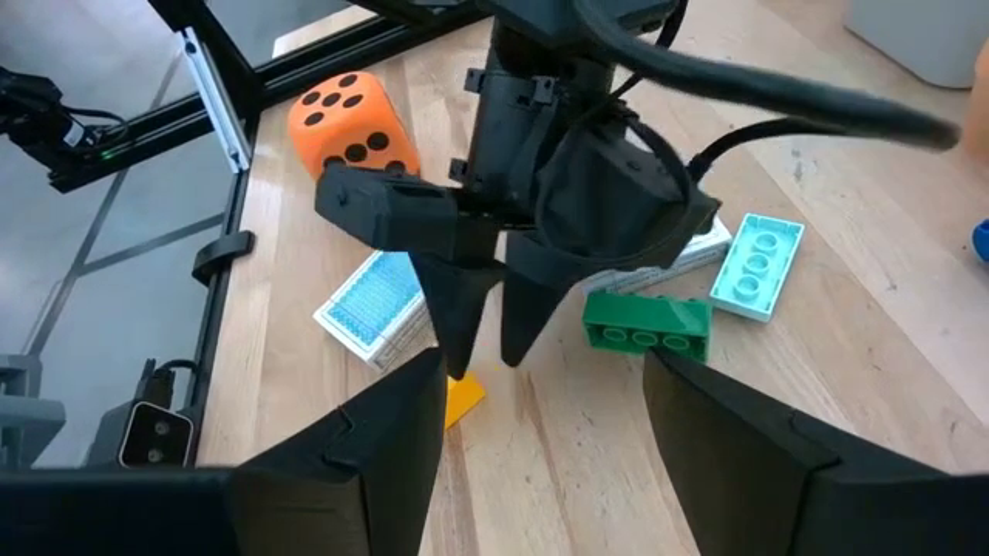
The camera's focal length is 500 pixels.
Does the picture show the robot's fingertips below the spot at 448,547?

No.

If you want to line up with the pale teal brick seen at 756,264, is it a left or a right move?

Right.

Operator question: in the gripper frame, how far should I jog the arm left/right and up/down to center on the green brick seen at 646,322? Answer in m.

0.067 m to the right and 0.055 m down.

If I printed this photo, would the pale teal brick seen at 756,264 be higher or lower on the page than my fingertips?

Higher.

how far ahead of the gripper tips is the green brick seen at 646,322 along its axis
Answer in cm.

Around 13.8 cm.

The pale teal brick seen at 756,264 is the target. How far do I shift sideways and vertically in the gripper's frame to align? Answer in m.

0.136 m to the right and 0.035 m down.

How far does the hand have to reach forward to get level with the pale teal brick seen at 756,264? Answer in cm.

Around 17.0 cm.

